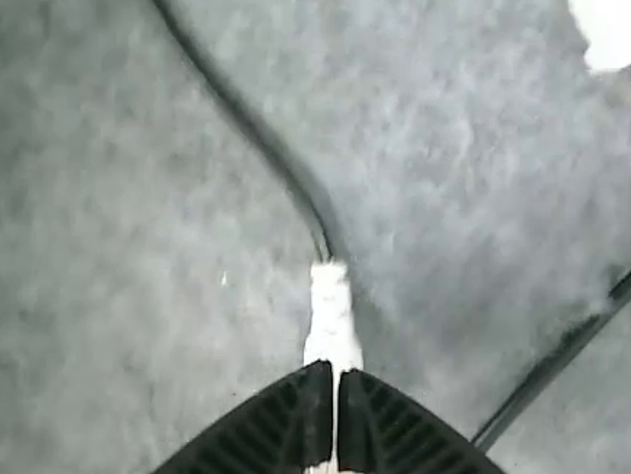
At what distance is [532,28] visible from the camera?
0.132m

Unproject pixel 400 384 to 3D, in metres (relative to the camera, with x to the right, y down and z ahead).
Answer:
(0.020, 0.035, 0.154)

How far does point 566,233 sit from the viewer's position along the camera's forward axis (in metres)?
0.141

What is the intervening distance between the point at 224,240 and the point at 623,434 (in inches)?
4.21

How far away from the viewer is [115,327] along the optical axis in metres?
0.156

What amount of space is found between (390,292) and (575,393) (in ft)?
0.170

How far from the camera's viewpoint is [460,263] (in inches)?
5.71

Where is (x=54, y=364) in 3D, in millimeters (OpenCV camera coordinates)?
(-60, 30, 159)

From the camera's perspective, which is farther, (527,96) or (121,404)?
(121,404)

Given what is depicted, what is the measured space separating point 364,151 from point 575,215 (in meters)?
0.049

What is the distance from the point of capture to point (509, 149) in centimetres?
13.8

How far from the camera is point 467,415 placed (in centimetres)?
15.5

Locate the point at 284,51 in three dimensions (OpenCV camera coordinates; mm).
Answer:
(-6, -37, 137)

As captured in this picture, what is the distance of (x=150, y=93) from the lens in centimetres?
14.2

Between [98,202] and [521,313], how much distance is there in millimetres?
97

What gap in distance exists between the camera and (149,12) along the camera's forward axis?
0.452ft

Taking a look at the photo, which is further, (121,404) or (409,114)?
(121,404)

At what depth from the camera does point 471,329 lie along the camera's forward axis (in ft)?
0.488

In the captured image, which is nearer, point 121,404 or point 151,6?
point 151,6

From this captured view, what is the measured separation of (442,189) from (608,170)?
36 mm

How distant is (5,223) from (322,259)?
6.8 cm
